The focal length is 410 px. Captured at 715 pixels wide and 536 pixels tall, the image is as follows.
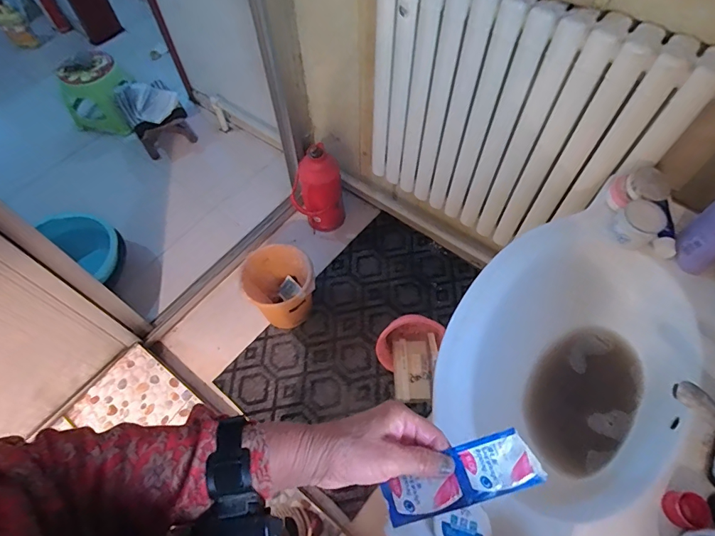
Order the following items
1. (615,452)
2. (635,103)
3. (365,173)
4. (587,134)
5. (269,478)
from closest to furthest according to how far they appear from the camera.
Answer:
(269,478) → (615,452) → (635,103) → (587,134) → (365,173)

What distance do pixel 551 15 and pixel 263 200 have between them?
147.3 cm

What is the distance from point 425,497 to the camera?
0.361m

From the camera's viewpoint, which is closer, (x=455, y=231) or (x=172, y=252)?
(x=455, y=231)

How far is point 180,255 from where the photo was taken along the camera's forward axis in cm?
181.1

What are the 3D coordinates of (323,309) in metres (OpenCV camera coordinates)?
(-0.132, 0.159, 1.587)

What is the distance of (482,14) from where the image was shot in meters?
0.876

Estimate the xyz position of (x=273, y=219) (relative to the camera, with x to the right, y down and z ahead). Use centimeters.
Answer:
(-36.9, -21.5, 183.1)

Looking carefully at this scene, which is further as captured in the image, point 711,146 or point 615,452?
point 711,146

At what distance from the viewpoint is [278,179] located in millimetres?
2009

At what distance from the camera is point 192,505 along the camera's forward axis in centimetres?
32.9

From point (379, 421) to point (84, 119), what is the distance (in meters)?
2.306

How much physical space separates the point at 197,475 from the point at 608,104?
3.153 ft

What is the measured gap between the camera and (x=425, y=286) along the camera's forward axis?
1.688 metres

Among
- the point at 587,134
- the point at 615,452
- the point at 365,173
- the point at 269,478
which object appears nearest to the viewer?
the point at 269,478

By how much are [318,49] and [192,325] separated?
110.3cm

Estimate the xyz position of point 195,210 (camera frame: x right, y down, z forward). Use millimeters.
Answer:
(-748, -264, 1907)

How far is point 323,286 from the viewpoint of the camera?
167.0 centimetres

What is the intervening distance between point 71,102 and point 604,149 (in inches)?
89.35

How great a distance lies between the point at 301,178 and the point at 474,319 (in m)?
1.098

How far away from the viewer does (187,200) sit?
6.362ft

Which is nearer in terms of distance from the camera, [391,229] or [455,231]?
[455,231]

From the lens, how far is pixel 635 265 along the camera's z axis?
0.808 meters
